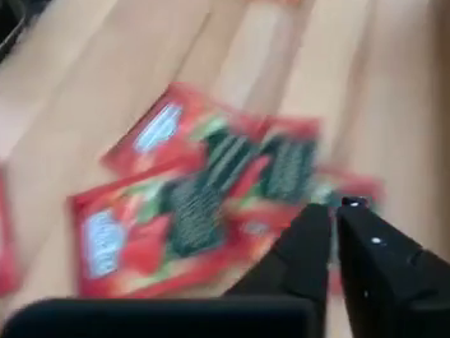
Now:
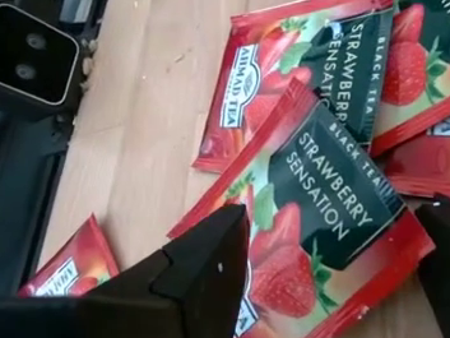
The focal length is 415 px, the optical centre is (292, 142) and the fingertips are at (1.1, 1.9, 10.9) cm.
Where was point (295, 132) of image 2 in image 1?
[183, 176]
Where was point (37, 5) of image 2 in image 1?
out of view
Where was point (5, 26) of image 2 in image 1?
out of view
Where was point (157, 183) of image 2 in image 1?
[60, 158]
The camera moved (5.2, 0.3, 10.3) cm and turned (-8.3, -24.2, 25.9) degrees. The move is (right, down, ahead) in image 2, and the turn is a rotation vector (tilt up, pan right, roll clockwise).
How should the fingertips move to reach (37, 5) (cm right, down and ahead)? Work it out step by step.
Same point in image 1: out of view, so can't triangulate
Estimated depth ≈ 22.9 cm
Right of the camera ≈ -14.3 cm
Down from the camera ≈ -7.6 cm
Offset = (right, down, depth) - fingertips = (-14.3, -7.6, 22.9) - (1.1, 1.9, 10.9) = (-15.4, -9.5, 12.0) cm
Would closing now pinch that exact spot? no
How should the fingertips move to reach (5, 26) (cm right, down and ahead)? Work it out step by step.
Same point in image 1: out of view, so can't triangulate
Estimated depth ≈ 20.4 cm
Right of the camera ≈ -14.3 cm
Down from the camera ≈ -5.8 cm
Offset = (right, down, depth) - fingertips = (-14.3, -5.8, 20.4) - (1.1, 1.9, 10.9) = (-15.4, -7.7, 9.5) cm
Would closing now pinch that exact spot? no
